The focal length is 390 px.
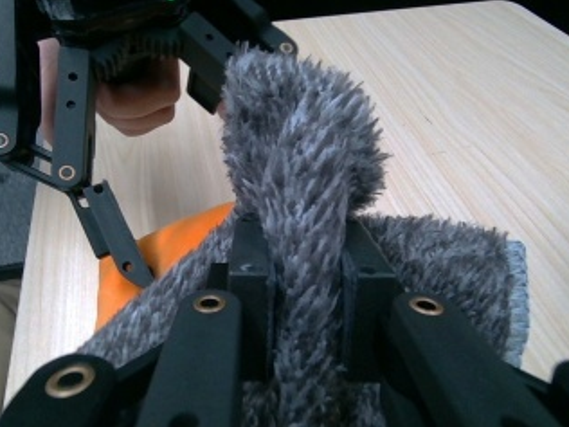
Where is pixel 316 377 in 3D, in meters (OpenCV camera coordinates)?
(0.006, 0.032, 0.076)

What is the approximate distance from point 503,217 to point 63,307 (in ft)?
1.019

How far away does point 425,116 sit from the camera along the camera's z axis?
0.379 metres

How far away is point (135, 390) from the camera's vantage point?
63 mm

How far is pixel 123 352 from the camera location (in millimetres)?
85

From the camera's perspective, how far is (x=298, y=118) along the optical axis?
81 mm

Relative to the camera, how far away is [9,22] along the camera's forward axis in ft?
0.390

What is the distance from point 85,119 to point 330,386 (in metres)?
0.110

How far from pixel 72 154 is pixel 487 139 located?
0.349 m

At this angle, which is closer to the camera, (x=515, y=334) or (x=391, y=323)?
(x=391, y=323)

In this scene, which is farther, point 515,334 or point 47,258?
point 47,258

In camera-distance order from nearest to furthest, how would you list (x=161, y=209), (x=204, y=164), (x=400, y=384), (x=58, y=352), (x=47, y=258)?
(x=400, y=384), (x=58, y=352), (x=47, y=258), (x=161, y=209), (x=204, y=164)

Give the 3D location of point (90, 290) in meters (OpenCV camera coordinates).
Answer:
(-0.122, 0.049, 0.237)

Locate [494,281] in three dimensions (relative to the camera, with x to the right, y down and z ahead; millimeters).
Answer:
(48, 16, 94)

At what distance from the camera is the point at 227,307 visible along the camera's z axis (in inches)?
2.61

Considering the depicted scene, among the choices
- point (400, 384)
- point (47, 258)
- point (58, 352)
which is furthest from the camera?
point (47, 258)

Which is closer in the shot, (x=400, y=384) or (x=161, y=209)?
(x=400, y=384)

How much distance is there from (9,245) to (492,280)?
1234mm

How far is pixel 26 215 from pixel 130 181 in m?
1.018

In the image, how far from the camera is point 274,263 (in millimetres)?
82

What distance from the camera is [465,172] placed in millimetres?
332

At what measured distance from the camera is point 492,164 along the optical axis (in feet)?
1.114
